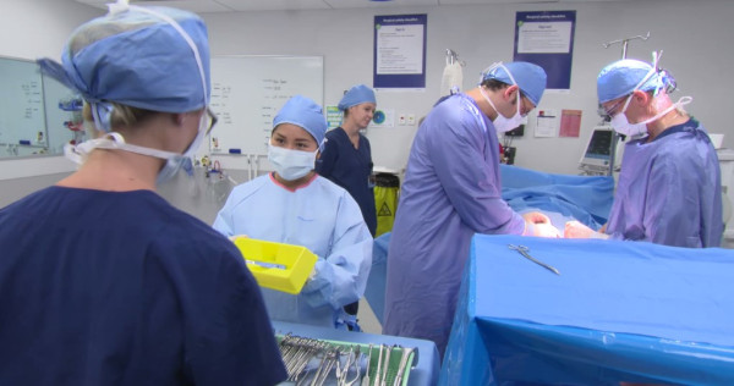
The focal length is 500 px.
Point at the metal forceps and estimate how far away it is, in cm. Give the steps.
Pixel: (532, 259)
Edges: (508, 244), (559, 275)
Size in the image = √((559 - 508)² + (275 - 244)²) = 60 px
Real size ≈ 14.2 cm
Distance = focal length · real size / size in the image = 500 · 14.2 / 60 = 118.3 cm
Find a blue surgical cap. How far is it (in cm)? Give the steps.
Pixel: (625, 78)
Edges: (597, 86), (656, 72)
Size in the image = √((656 - 597)² + (86 - 72)²) = 61 px
Real size ≈ 23.4 cm
Distance = focal length · real size / size in the image = 500 · 23.4 / 61 = 191.8 cm
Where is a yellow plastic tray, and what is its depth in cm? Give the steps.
Pixel: (277, 264)
Edges: (235, 244), (307, 275)
Size in the image = √((307 - 235)² + (275 - 244)²) = 78 px
Real size ≈ 21.7 cm
Distance = focal length · real size / size in the image = 500 · 21.7 / 78 = 139.1 cm
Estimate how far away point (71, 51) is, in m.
0.911
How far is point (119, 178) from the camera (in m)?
0.882
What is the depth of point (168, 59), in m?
0.933
